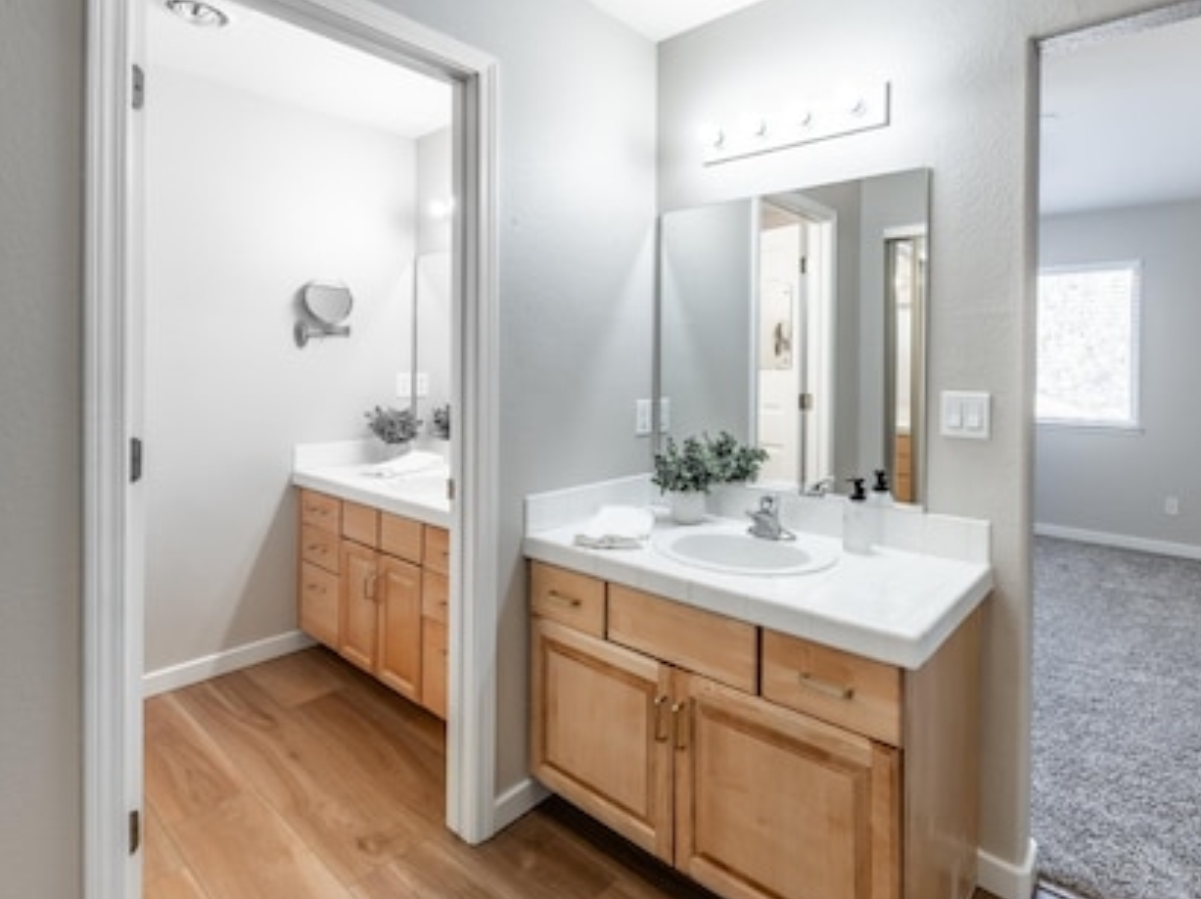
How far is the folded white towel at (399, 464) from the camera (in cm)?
315.0
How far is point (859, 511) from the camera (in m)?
1.94
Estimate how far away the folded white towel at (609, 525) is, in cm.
202.9
